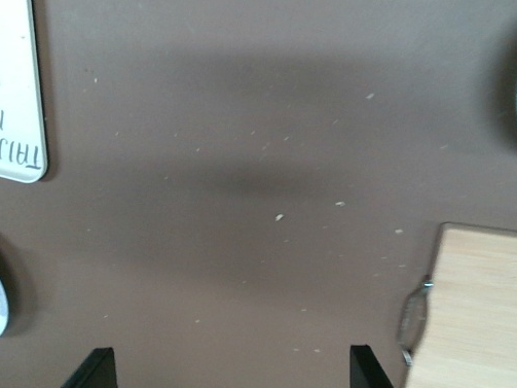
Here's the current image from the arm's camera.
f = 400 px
How far must the end effector move forward until its tips are level with the cutting board near column 503, row 349?
[A] 4.3 inches [B] 8.7 inches
B
Align with the cutting board near column 503, row 349: left or right?
[A] right [B] left
A
